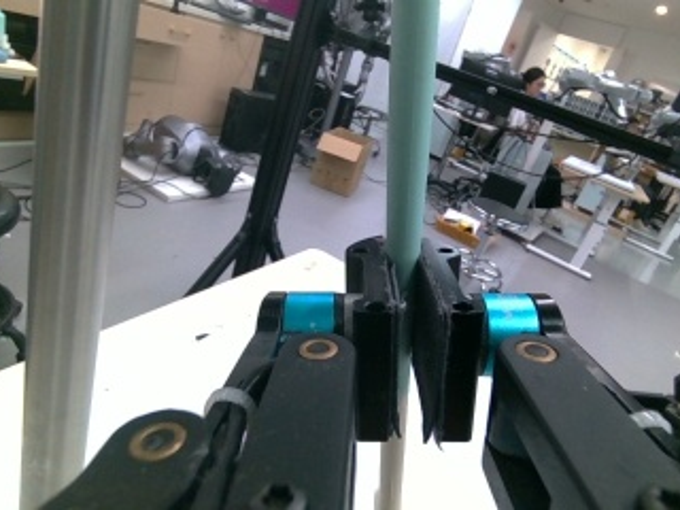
larger camera distance the spot at (477, 137) or the spot at (58, 120) ... The spot at (477, 137).
Euclidean distance the spot at (309, 226) to the spot at (58, 120) ... 8.4 ft.
nearer item, the spot at (625, 341) vs the spot at (69, 396) ... The spot at (69, 396).
3D dist the spot at (69, 396) to the spot at (453, 151) ... 15.9 ft.
deeper of the spot at (453, 151) and the spot at (309, 226) ... The spot at (453, 151).
the spot at (644, 343) depth (from camera) ... 8.8 ft.
